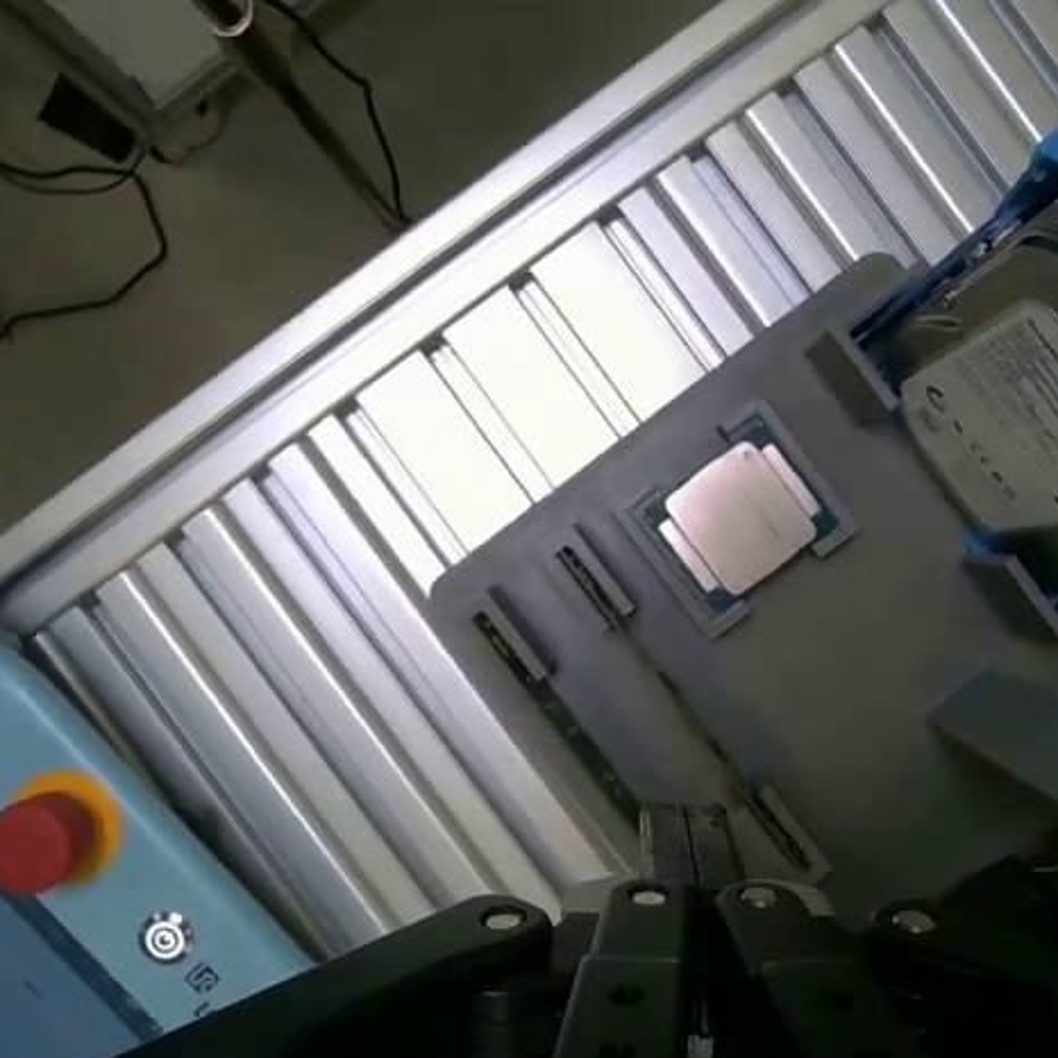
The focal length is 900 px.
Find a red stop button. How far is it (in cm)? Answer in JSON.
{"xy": [39, 841], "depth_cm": 27.1}
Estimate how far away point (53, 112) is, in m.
1.206
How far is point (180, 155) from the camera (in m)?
1.199
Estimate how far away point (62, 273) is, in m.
1.218
